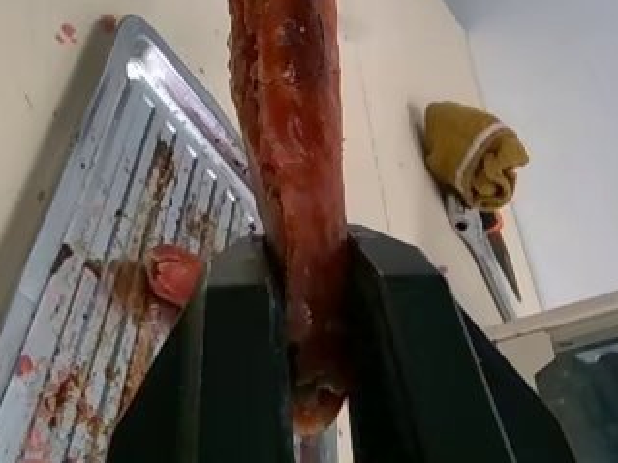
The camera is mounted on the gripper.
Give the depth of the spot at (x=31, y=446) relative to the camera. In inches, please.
6.6 in.

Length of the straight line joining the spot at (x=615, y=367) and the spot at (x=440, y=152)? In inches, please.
8.2 in.

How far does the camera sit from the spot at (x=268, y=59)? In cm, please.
9.3 cm.

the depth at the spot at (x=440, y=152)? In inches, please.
21.9 in.

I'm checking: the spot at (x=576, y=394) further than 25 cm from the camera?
Yep.

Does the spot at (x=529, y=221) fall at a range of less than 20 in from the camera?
Nope.

